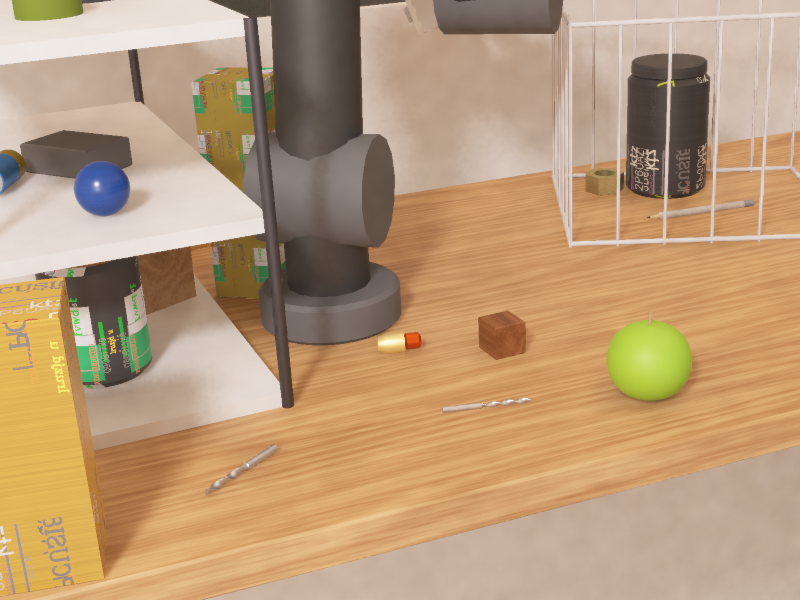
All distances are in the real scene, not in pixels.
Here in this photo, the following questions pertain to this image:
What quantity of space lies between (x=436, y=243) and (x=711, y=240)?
27.5 cm

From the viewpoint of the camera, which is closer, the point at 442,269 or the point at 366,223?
the point at 366,223

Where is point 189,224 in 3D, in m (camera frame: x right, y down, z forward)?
(-0.147, -0.053, 0.830)

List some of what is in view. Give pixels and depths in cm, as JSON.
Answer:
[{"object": "jar", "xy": [653, 125], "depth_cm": 129.0}]

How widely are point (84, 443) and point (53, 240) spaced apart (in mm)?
189

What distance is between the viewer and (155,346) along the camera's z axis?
0.983 meters

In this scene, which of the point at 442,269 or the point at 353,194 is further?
the point at 442,269

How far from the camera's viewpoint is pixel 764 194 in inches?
51.84

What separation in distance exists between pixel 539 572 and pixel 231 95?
1032 millimetres

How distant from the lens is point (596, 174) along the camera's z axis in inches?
53.81

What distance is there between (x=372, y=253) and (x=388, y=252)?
0.016 m

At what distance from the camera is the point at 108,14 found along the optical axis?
2.752ft

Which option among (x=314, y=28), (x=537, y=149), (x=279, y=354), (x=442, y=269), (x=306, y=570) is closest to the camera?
(x=306, y=570)

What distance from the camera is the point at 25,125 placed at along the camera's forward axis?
45.45 inches

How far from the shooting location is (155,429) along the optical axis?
0.857 metres

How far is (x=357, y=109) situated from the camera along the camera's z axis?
0.972 m

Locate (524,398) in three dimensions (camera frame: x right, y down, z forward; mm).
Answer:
(92, 73, 875)

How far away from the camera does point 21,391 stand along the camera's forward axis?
2.110 feet
